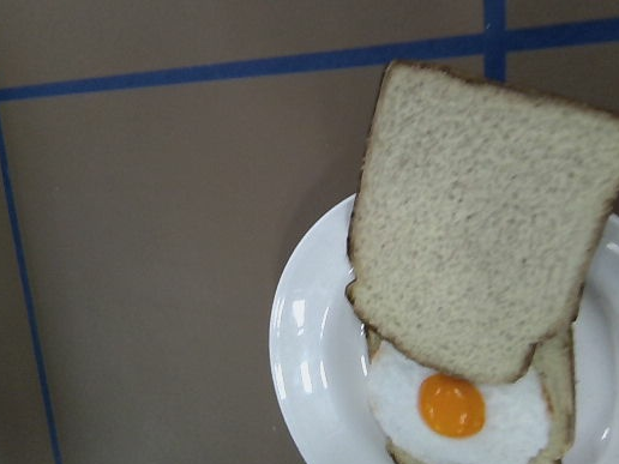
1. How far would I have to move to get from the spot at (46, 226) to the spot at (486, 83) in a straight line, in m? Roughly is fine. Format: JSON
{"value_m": 0.38}
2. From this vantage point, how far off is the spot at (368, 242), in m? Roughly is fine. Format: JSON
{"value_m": 0.27}
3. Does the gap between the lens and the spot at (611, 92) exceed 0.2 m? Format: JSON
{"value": true}
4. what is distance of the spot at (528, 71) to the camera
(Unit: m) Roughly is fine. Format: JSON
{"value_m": 0.26}
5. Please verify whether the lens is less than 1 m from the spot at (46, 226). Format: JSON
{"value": true}
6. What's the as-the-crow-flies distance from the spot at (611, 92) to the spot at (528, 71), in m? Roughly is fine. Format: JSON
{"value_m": 0.04}
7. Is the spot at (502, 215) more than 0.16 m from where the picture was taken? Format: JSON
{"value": true}
